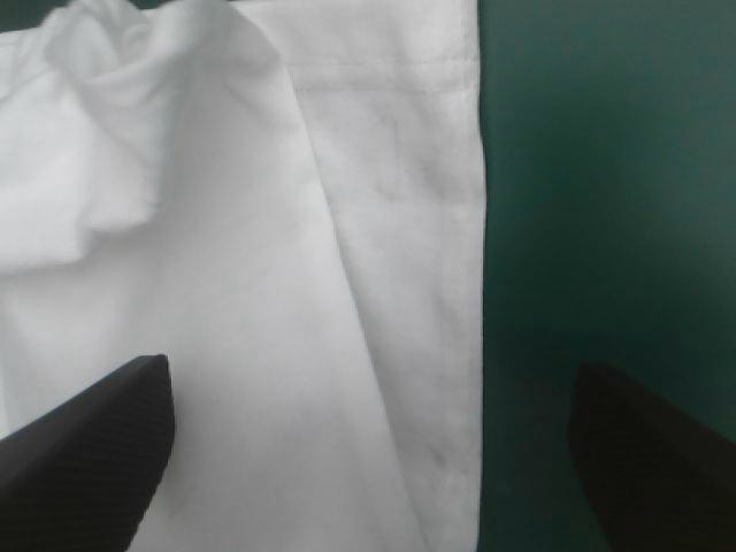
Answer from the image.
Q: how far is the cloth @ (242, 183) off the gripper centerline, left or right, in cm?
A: 3.4 to the left
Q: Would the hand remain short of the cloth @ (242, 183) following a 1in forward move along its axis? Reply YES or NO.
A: YES
